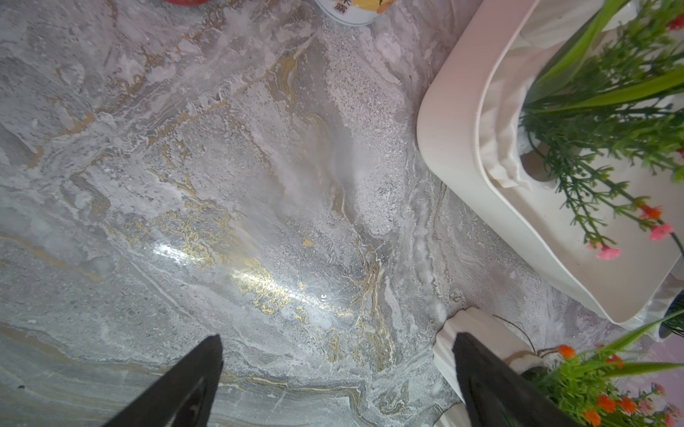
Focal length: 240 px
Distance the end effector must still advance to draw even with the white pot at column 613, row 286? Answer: 16.4 centimeters
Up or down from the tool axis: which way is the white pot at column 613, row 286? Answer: down
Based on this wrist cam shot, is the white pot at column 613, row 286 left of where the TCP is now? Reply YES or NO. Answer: NO
